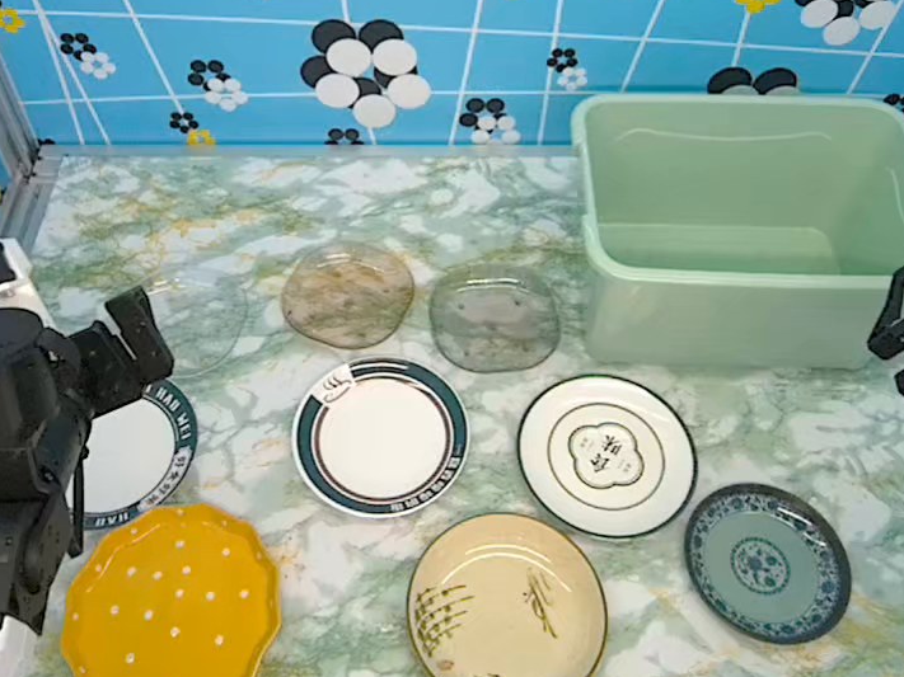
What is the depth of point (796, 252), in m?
1.119
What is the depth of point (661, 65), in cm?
117.3
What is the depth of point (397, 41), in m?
1.145
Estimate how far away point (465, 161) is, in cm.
122.4
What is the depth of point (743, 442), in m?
0.971
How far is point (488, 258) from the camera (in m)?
1.123
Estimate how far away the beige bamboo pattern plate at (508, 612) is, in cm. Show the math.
True size ≈ 17.9 cm
Endpoints: (407, 612), (608, 612)
Apparent size = 608 − 407 = 201 px
Focal length ≈ 940 px
Depth = focal length × true size ÷ apparent size = 940 × 17.9 ÷ 201 = 83.7 cm
